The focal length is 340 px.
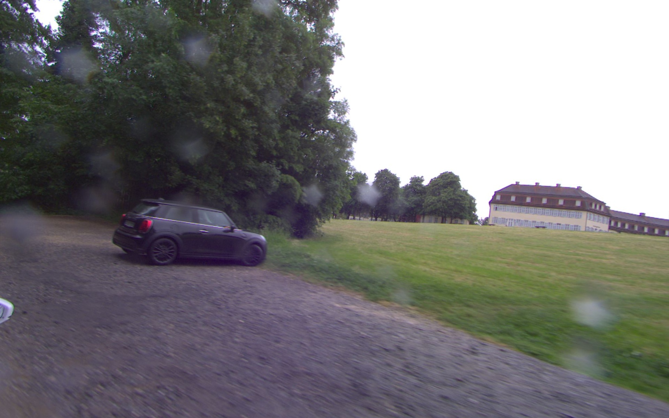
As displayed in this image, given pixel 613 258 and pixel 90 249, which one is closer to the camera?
pixel 90 249

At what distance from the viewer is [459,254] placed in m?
17.4

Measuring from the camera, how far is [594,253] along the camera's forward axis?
848 inches

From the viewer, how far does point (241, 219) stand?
16.1 metres

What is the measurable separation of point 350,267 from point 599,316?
589 cm

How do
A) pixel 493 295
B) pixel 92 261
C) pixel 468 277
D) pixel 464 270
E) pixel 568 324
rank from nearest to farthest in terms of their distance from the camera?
pixel 568 324
pixel 92 261
pixel 493 295
pixel 468 277
pixel 464 270

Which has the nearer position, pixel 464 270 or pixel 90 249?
pixel 90 249

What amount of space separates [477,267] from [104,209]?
18.7m

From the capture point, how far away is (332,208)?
69.9ft

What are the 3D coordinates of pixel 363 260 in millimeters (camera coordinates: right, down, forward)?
(956, 1390, 11759)

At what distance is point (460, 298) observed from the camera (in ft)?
25.8

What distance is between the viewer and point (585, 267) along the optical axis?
1579cm

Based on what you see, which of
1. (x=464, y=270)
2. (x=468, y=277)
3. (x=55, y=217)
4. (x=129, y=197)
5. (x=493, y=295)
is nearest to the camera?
(x=493, y=295)

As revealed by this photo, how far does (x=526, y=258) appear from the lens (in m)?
17.6

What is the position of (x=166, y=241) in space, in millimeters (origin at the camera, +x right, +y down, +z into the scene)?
(-3764, 501, 7639)

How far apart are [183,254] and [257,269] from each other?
2.04 m

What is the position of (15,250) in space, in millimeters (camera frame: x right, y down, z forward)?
(-6875, 669, 7376)

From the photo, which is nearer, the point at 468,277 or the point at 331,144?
the point at 468,277

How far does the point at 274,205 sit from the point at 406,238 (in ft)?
36.4

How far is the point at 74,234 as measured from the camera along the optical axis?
35.9 feet

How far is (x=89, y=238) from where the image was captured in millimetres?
10471

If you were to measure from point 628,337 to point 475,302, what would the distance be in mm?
2664

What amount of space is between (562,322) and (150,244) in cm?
864
